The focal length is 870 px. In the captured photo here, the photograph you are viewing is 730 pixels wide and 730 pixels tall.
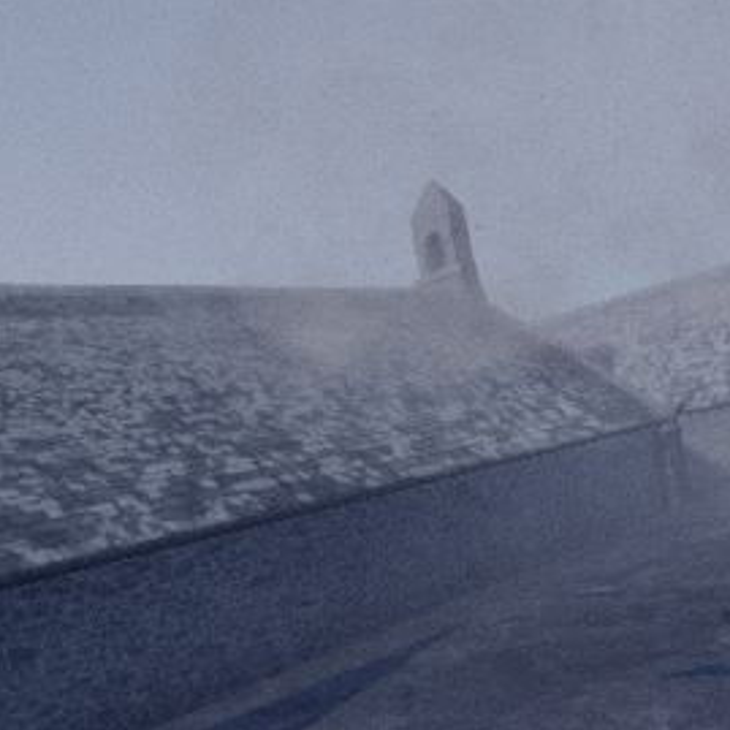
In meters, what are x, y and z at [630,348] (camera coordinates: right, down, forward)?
(12.24, -0.30, 43.65)

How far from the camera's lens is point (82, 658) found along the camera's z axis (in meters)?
12.0

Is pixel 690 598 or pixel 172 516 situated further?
pixel 690 598

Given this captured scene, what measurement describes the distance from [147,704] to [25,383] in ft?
23.0

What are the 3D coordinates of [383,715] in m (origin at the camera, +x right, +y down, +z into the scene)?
(0.25, 4.83, 11.38)

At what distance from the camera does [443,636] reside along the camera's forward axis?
15.8 m

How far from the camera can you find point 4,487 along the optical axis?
13.1 metres

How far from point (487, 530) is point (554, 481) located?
3.75m

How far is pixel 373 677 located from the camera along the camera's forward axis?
44.5 feet

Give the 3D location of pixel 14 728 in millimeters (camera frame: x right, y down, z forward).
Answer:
(-4865, 5043, 10904)

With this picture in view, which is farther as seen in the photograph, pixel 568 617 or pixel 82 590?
pixel 568 617

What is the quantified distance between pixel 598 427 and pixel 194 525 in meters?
15.8

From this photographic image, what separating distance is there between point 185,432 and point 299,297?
10970mm

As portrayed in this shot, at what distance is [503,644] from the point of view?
1434cm

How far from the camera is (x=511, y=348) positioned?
30442mm

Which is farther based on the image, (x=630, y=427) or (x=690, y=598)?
(x=630, y=427)

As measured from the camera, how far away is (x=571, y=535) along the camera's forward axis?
2407cm

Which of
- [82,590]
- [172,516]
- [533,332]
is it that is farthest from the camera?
[533,332]

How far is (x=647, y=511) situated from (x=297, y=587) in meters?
15.9

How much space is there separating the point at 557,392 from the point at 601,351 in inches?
688

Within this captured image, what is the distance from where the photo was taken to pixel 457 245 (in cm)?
3382

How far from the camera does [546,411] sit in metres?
26.2

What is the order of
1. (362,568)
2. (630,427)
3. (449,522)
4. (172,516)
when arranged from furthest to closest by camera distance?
(630,427) → (449,522) → (362,568) → (172,516)
